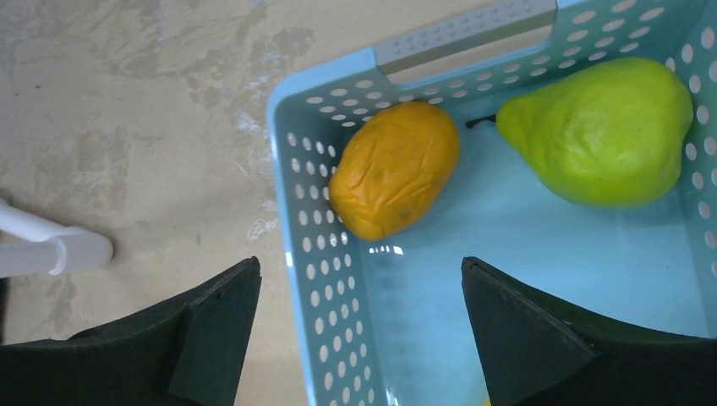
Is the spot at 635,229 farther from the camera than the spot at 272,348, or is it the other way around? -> the spot at 272,348
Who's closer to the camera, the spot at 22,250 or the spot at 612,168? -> the spot at 612,168
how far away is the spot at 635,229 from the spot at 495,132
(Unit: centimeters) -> about 9.7 centimetres
